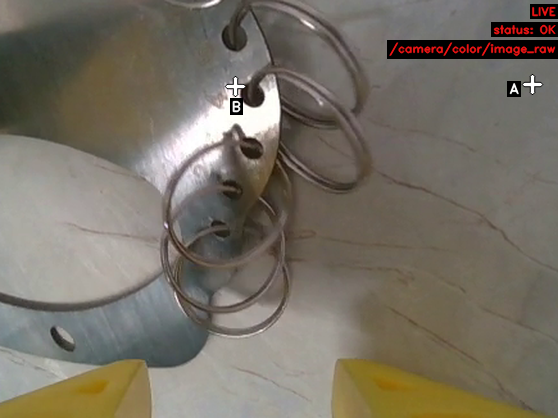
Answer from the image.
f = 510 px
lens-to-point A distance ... 68 mm
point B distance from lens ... 83 mm
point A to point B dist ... 43 mm
